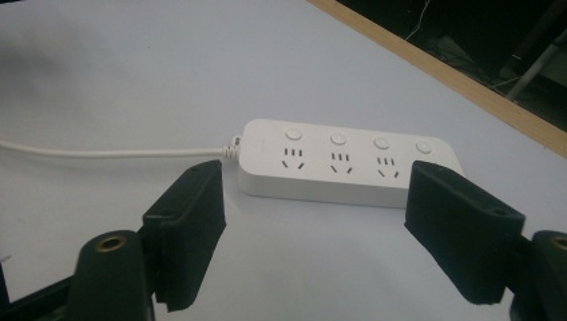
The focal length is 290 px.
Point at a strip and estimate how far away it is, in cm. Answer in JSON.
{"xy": [348, 163], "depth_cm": 25.2}
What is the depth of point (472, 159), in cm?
32.1
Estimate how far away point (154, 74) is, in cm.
35.1
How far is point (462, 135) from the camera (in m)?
0.35
